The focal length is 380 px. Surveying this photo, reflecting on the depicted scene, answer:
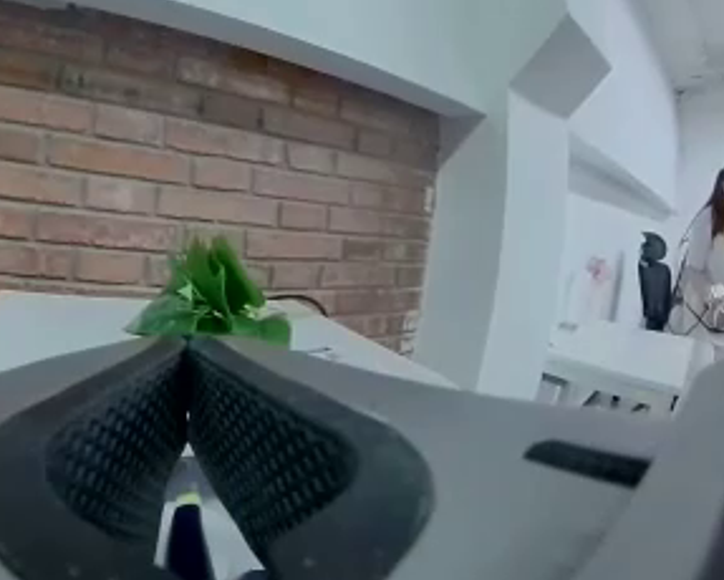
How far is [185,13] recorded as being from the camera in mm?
382

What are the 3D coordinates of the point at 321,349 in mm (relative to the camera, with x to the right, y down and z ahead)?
(-42, 65, 444)

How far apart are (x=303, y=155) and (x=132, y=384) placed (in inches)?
26.97

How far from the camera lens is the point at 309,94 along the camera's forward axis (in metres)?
0.681

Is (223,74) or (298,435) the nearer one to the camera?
(298,435)

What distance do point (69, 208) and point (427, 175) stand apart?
83.0cm

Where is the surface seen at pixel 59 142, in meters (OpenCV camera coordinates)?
(-0.414, -0.188, 0.389)

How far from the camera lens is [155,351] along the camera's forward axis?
3.79 inches

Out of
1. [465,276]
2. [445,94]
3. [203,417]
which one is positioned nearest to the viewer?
[203,417]

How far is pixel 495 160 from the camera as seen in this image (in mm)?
907

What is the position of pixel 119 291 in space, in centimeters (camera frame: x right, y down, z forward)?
(-36.0, 2.3, 51.9)

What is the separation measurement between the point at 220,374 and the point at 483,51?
1.020 metres

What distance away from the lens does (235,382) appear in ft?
0.311

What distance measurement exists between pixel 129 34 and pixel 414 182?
0.732 metres

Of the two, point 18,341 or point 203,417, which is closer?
point 203,417

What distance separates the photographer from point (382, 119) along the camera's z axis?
0.838 m

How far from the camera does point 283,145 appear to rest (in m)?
0.667

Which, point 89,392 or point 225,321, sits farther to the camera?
point 225,321

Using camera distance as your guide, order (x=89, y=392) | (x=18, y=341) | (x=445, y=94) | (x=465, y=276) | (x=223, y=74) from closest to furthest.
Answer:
(x=89, y=392) → (x=18, y=341) → (x=223, y=74) → (x=445, y=94) → (x=465, y=276)

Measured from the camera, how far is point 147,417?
9.0 centimetres

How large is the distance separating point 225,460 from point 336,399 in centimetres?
3.8

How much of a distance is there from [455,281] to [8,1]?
107.9 centimetres

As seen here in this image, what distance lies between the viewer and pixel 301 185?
0.717 meters
